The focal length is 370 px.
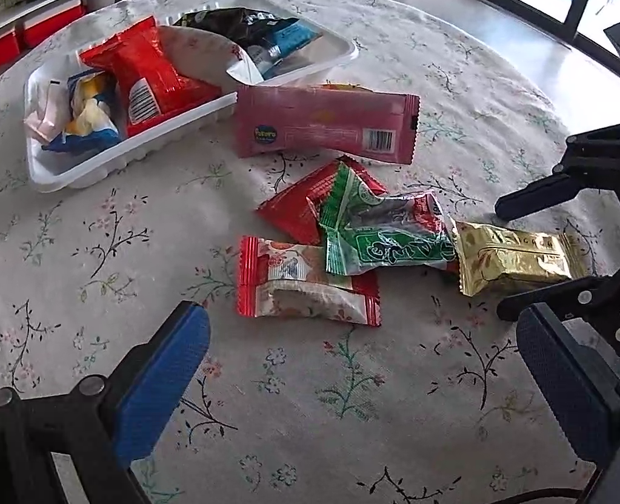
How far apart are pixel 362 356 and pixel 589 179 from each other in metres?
0.17

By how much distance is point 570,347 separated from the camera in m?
0.07

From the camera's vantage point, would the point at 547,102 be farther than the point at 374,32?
No

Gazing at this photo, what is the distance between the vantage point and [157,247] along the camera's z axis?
20.6cm

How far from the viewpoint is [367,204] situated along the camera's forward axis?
0.20 m

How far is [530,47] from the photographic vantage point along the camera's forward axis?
4.891 ft

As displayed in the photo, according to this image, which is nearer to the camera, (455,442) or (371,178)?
(455,442)

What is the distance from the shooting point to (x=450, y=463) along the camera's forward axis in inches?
5.57

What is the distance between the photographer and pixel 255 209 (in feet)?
0.73

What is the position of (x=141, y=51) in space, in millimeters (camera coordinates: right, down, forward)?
(-136, -147, 238)

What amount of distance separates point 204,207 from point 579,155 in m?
0.24

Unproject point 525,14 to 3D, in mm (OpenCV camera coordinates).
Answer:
(1318, -1459, 1698)

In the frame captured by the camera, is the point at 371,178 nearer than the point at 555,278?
No

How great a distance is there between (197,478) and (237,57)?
270mm

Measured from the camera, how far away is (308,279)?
0.578 ft

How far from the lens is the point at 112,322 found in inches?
7.09

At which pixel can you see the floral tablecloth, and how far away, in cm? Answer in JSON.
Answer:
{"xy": [41, 266], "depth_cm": 19.5}

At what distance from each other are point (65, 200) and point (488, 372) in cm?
28.1
